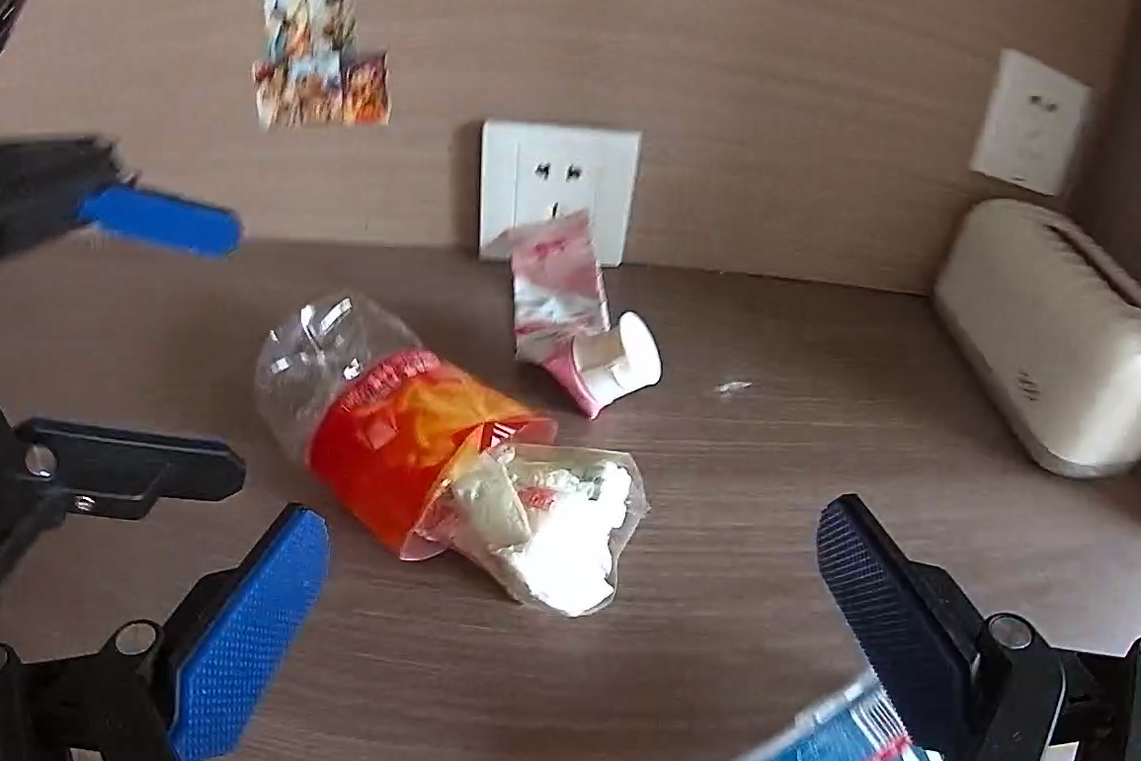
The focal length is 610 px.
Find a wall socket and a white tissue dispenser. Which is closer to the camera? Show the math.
Wall socket: pixel (537, 172), depth ≈ 32.4 cm
White tissue dispenser: pixel (1081, 359), depth ≈ 22.4 cm
Depths: 22.4 < 32.4
Closer to the camera: white tissue dispenser
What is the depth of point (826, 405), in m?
0.283
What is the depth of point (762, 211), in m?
0.347
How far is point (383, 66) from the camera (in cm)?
29.5
